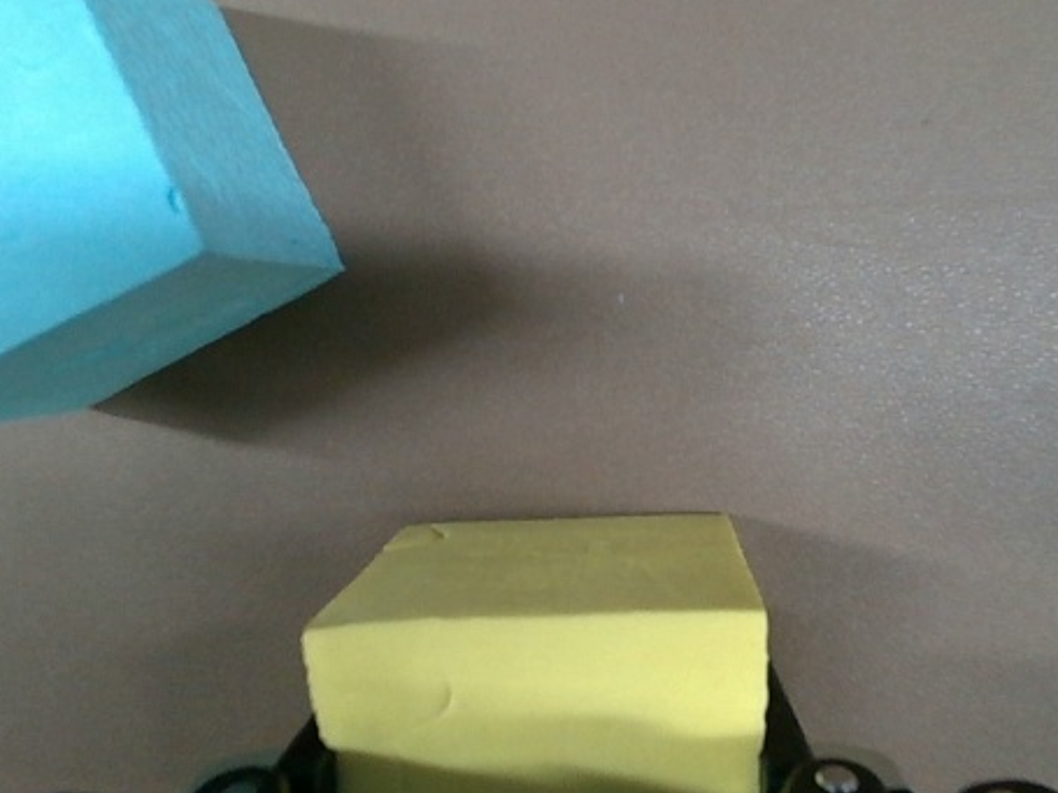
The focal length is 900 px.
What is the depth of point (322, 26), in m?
0.176
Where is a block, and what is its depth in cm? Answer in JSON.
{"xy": [540, 691], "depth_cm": 12.0}
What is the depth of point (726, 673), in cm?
11.9
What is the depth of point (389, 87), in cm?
17.6
